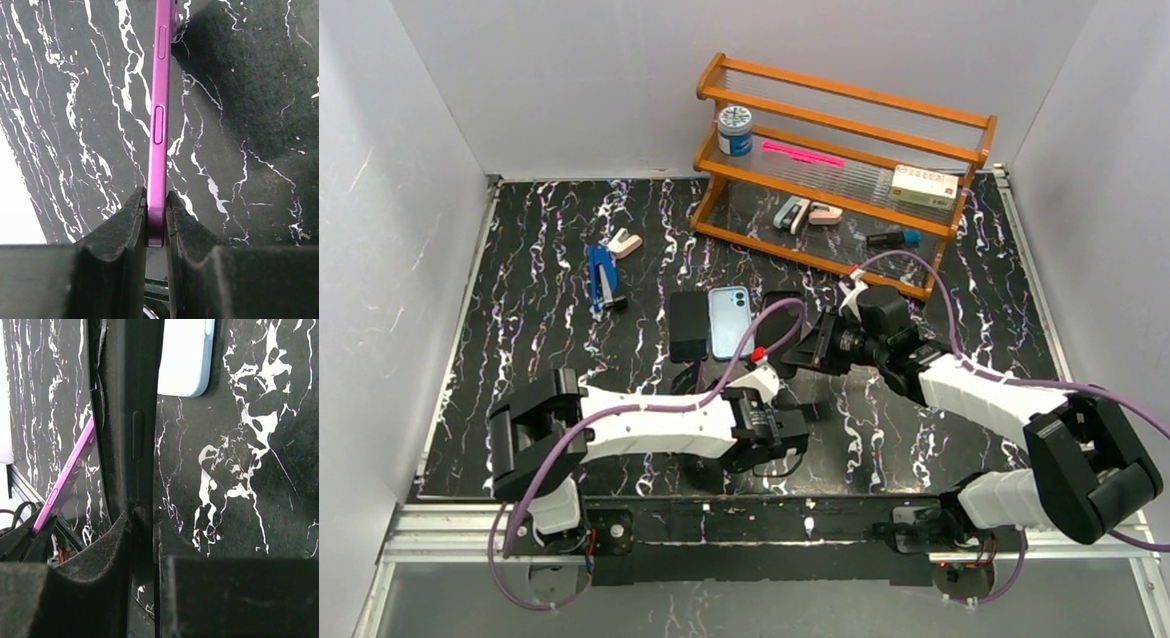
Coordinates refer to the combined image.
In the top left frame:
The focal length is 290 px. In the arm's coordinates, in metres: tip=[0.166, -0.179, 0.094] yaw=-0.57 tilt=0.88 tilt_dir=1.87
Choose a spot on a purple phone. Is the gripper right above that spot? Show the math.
Purple phone: pixel (157, 120)
Where the gripper would land: (230, 159)
Error right in the picture ≈ 0.011 m (measured in the arm's xy plane; from this camera angle, the point appears left of the landing spot)
Error up in the picture ≈ 0.043 m
Picture right, in the arm's axes = (cos(yaw), sin(yaw)) = (cos(-0.57), sin(-0.57)) = (0.842, -0.540)
Picture up, in the arm's axes = (-sin(yaw), cos(yaw)) = (0.540, 0.842)
Move = error right × picture right + error up × picture up = 0.011 × (0.842, -0.540) + 0.043 × (0.540, 0.842) = (0.032, 0.030) m
Goal = tip + move = (0.166, -0.179) + (0.032, 0.030) = (0.198, -0.149) m
Distance to move = √(0.032² + 0.030²) = 0.044 m
Lined up (within 0.02 m)? 0.044 ≥ 0.02, so no
